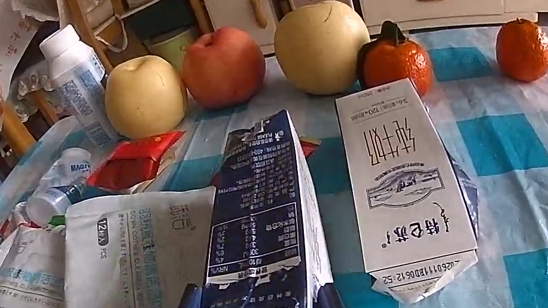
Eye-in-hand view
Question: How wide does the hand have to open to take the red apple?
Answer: about 7.4 centimetres

